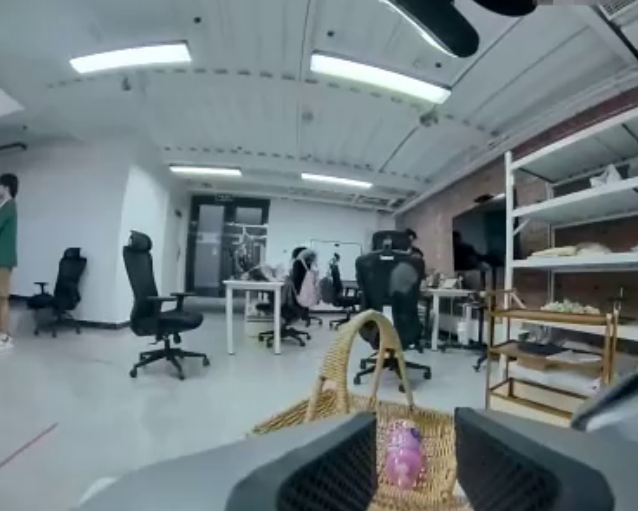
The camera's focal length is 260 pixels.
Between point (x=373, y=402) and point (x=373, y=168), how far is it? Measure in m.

4.78 meters

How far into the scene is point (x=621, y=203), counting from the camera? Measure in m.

0.94 meters

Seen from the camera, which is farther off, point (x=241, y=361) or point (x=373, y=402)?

point (x=241, y=361)

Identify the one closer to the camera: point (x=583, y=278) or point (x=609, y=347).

point (x=609, y=347)

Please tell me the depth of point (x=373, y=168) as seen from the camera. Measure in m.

4.65 meters

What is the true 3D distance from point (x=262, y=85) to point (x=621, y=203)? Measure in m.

3.48 meters

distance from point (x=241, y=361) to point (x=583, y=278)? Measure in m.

3.19 meters

